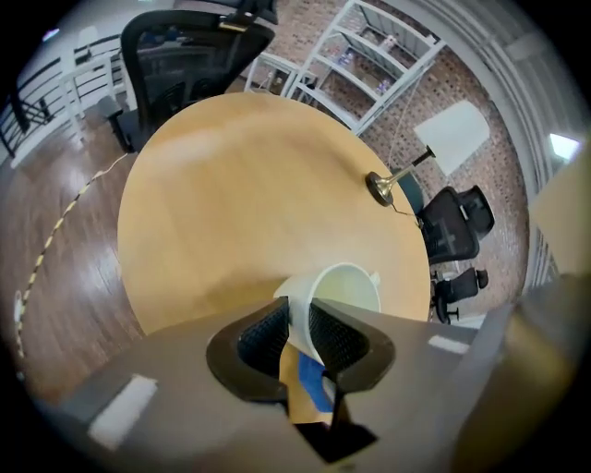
**Question:** Point (387, 348) or point (204, 203): which one is nearer the camera?
**Answer:** point (387, 348)

**Question:** What's the distance to point (247, 291) from the camera position? Roughly is fine.
**Answer:** 15cm

**Question:** What's the z-distance of point (225, 302) from the camera? Roughly is fine.
**Answer:** 13cm

**Question:** Find the distance between point (387, 348) and point (271, 264). Roughly is fine.
**Answer:** 15cm

**Question:** For my depth test, please say which of point (323, 111) and point (271, 264) is the farther object.
**Answer:** point (323, 111)

**Question:** What distance is point (167, 217) from the camera at? Roughly is fine.
**Answer:** 13cm

